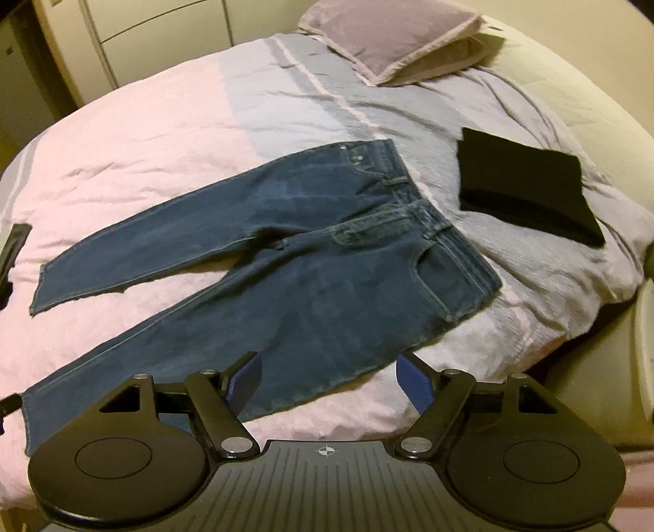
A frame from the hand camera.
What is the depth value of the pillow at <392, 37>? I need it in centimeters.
70.0 cm
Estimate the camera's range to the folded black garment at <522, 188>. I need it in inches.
19.2 in
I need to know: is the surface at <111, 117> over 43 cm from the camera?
yes
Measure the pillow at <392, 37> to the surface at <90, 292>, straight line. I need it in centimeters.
106.5 cm
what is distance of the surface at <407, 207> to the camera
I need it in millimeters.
495 mm
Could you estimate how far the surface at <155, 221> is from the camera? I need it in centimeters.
57.1 cm
